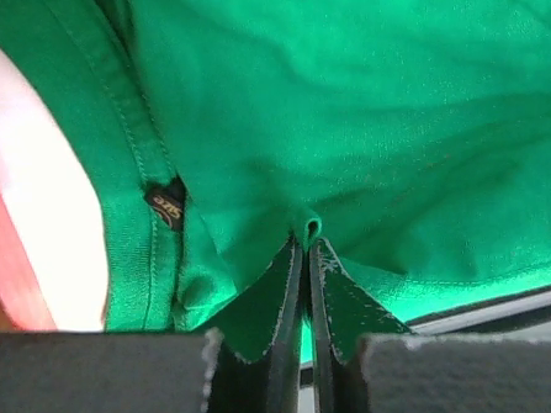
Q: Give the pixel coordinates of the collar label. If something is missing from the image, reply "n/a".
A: (165,205)
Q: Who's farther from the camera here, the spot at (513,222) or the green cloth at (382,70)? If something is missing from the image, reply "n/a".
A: the spot at (513,222)
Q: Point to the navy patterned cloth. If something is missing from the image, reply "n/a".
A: n/a
